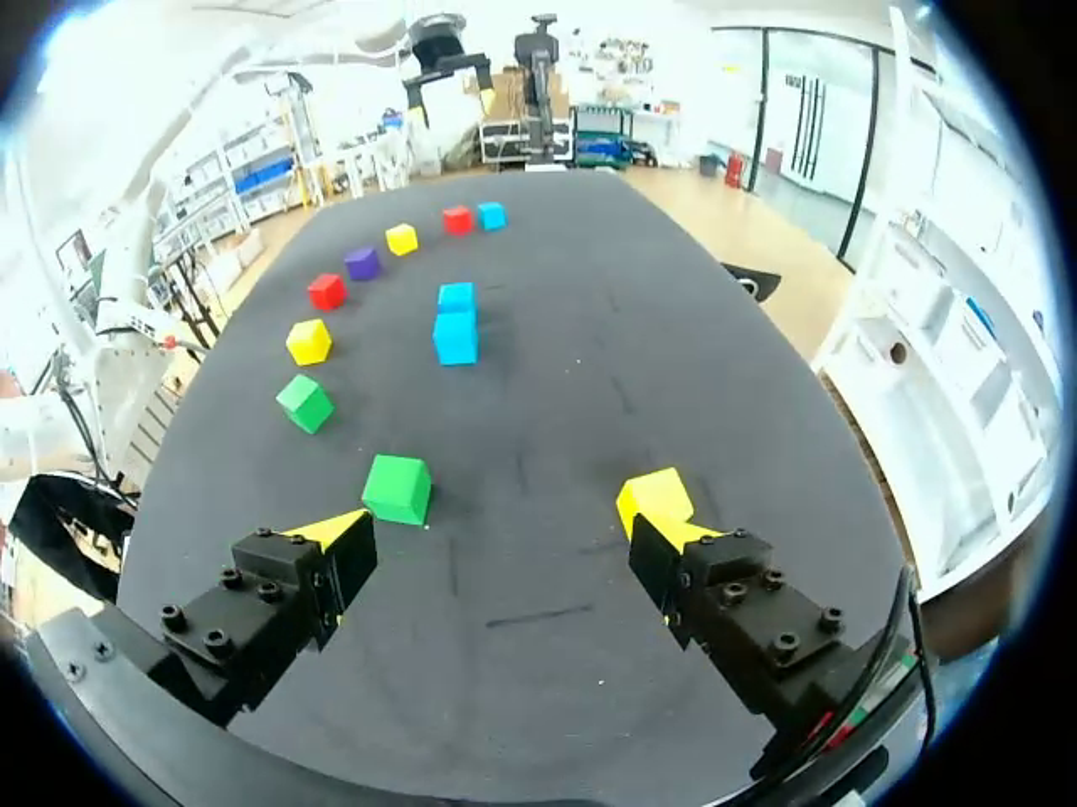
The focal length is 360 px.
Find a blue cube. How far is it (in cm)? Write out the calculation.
Pixel: (458, 327)
Edge pixels: (455, 311), (455, 363)
Apparent span = 363 - 311 = 52 px
Real span ~ 4.2 cm
Depth = focal length * real span / apparent span = 360 * 4.2 / 52 = 29.1 cm
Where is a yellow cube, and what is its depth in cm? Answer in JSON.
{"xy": [308, 340], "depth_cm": 28.0}
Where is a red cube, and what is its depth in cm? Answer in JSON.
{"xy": [327, 290], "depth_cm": 34.1}
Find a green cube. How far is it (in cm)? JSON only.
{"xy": [308, 404], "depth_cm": 23.3}
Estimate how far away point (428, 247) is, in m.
0.439
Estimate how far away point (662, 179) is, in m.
3.159
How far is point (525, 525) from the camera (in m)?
0.196
